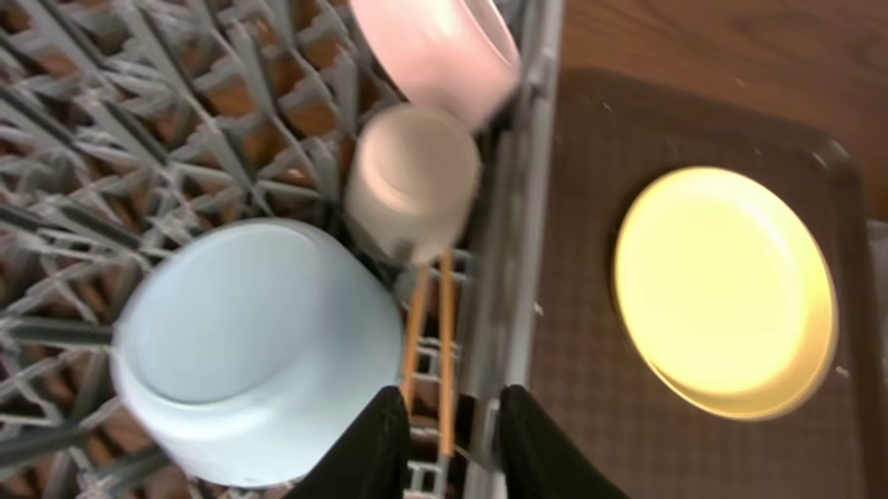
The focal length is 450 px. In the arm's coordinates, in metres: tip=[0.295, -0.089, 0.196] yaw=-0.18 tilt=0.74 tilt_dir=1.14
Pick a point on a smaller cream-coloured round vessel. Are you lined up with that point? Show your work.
Smaller cream-coloured round vessel: pixel (414, 180)
Spot straight below the gripper: (374, 381)
Offset right in the image: about 0.006 m
Offset up in the image: about 0.094 m
Image right, in the arm's axes = (cos(yaw), sin(yaw)) = (cos(-0.18), sin(-0.18)) = (0.984, -0.179)
Image up, in the arm's axes = (-sin(yaw), cos(yaw)) = (0.179, 0.984)
Move = offset right * image right + offset up * image up = 0.006 * (0.984, -0.179) + 0.094 * (0.179, 0.984) = (0.023, 0.091) m
New position = tip + move = (0.295, -0.089) + (0.023, 0.091) = (0.318, 0.002) m
Length of the move = sqrt(0.023^2 + 0.091^2) = 0.094 m
Lined up (within 0.02 m)? 0.094 >= 0.02, so no
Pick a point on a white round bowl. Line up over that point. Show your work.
White round bowl: pixel (437, 50)
Spot straight below the gripper: (374, 381)
Offset right in the image: about 0.018 m
Offset up in the image: about 0.172 m
Image right, in the arm's axes = (cos(yaw), sin(yaw)) = (cos(-0.18), sin(-0.18)) = (0.984, -0.179)
Image up, in the arm's axes = (-sin(yaw), cos(yaw)) = (0.179, 0.984)
Move = offset right * image right + offset up * image up = 0.018 * (0.984, -0.179) + 0.172 * (0.179, 0.984) = (0.048, 0.166) m
New position = tip + move = (0.295, -0.089) + (0.048, 0.166) = (0.343, 0.077) m
Length of the move = sqrt(0.048^2 + 0.166^2) = 0.173 m
Lined up before moving (within 0.02 m)? 0.173 >= 0.02, so no
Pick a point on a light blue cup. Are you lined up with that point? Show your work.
Light blue cup: pixel (250, 352)
Spot straight below the gripper: (374, 381)
Offset right in the image: about -0.054 m
Offset up in the image: about 0.013 m
Image right, in the arm's axes = (cos(yaw), sin(yaw)) = (cos(-0.18), sin(-0.18)) = (0.984, -0.179)
Image up, in the arm's axes = (-sin(yaw), cos(yaw)) = (0.179, 0.984)
Move = offset right * image right + offset up * image up = -0.054 * (0.984, -0.179) + 0.013 * (0.179, 0.984) = (-0.051, 0.022) m
New position = tip + move = (0.295, -0.089) + (-0.051, 0.022) = (0.244, -0.067) m
Length of the move = sqrt((-0.051)^2 + 0.022^2) = 0.056 m
Lined up (within 0.02 m)? 0.056 >= 0.02, so no
